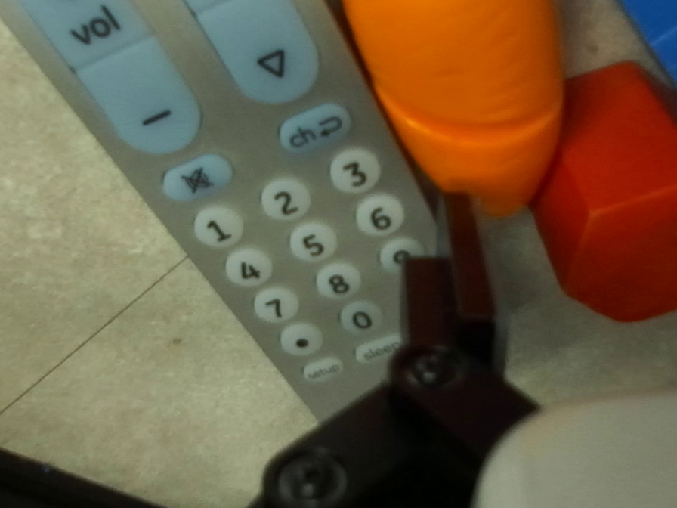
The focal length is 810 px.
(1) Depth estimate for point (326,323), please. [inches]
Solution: 7.0
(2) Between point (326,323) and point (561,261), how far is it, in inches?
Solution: 2.1
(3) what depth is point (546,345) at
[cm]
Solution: 23.4
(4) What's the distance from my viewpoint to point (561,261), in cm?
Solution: 15.7
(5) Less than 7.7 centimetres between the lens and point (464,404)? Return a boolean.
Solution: false
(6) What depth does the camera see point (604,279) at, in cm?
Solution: 15.5
